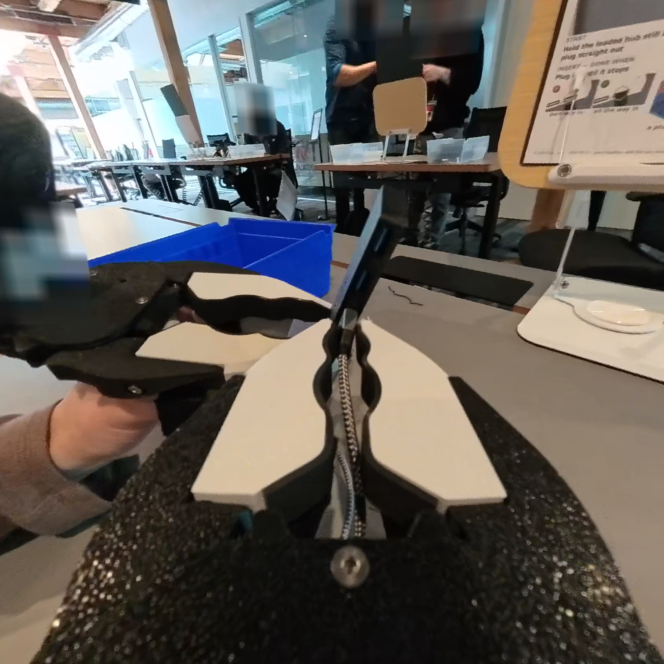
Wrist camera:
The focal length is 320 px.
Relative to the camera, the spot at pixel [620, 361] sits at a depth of 12.0 in.
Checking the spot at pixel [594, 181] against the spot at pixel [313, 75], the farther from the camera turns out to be the spot at pixel [313, 75].
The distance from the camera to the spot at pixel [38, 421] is 7.3 in.
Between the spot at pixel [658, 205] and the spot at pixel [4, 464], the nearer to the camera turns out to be the spot at pixel [4, 464].
